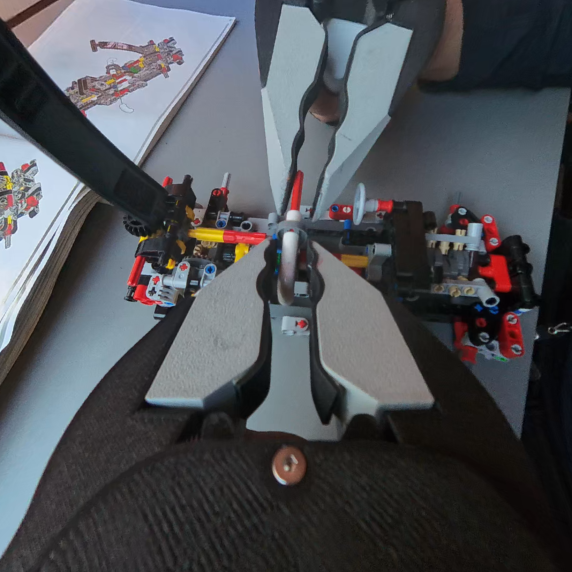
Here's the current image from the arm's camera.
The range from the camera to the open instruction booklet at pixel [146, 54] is 28.4 centimetres.
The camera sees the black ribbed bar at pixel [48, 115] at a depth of 8.9 centimetres.
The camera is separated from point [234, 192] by 22.1 centimetres.
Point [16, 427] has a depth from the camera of 16.6 centimetres.
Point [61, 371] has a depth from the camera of 17.6 centimetres.
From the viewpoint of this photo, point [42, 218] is 18.5 centimetres away.
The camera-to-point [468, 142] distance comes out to 23.3 centimetres.
